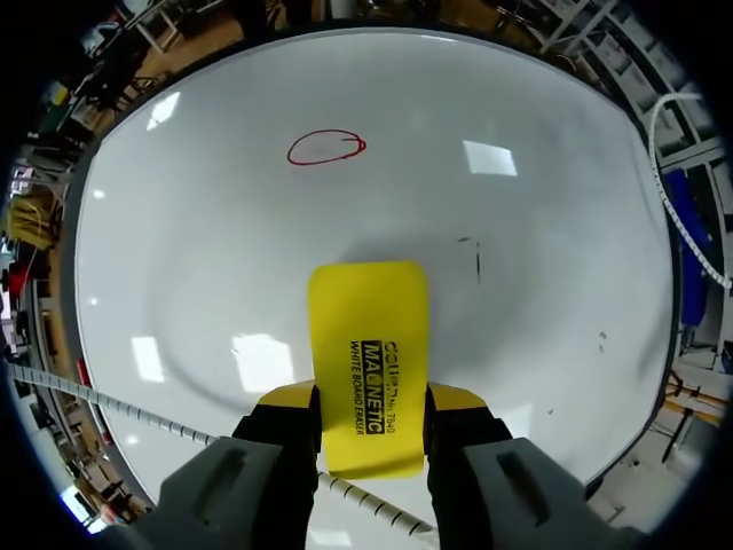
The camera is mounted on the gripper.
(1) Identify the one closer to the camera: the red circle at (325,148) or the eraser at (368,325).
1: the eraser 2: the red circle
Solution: 1
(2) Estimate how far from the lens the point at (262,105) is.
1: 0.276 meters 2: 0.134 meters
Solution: 2
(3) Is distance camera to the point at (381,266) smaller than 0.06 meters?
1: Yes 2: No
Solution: 2
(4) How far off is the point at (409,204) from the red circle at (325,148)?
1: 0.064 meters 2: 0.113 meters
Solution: 1
